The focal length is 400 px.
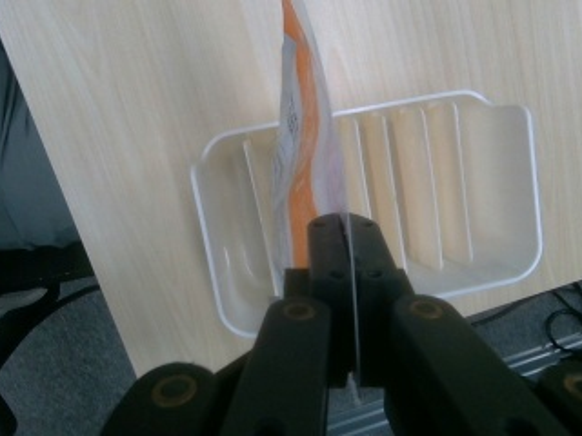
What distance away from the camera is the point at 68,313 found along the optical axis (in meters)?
0.93

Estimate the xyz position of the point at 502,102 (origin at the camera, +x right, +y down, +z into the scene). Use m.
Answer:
(0.196, -0.107, 0.358)

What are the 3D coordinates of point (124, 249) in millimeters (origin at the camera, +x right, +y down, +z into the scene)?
(-145, 28, 349)

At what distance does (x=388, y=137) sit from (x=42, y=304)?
484 mm

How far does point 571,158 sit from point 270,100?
295mm

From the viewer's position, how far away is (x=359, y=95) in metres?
0.35

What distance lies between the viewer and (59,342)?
94.4 cm

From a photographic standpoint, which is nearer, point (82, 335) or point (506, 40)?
point (506, 40)

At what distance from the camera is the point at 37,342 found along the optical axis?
0.94 m

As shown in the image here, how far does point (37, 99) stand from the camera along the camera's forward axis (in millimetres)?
327

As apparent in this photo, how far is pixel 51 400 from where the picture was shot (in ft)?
3.17

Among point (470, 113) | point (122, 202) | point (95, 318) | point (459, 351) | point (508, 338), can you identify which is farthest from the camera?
point (508, 338)

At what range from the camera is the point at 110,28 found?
0.32 metres

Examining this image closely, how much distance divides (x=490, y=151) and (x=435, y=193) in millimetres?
62

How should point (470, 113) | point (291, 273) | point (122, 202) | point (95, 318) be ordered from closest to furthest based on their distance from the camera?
point (291, 273) → point (470, 113) → point (122, 202) → point (95, 318)

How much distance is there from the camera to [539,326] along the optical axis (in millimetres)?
1113

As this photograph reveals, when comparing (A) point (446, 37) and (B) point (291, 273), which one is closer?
(B) point (291, 273)

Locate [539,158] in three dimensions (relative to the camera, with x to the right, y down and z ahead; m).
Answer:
(0.238, -0.057, 0.369)

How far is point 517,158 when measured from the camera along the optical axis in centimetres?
28.3

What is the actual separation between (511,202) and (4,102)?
0.47m

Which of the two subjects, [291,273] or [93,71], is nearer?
[291,273]

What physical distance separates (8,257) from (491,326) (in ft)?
3.72

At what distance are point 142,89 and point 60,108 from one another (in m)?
0.07
